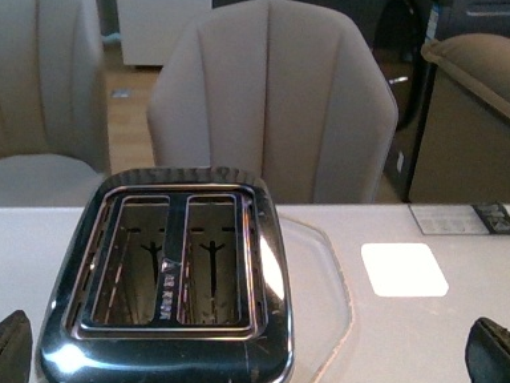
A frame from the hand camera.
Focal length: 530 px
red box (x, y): No red box visible.
